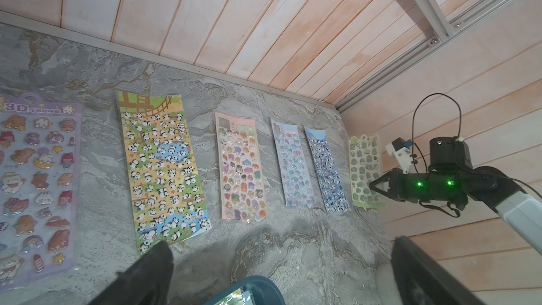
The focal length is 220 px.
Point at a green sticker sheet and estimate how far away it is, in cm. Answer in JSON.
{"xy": [365, 148], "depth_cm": 64.2}
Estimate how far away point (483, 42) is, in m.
0.577
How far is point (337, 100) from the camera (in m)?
0.813
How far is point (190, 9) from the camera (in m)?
0.386
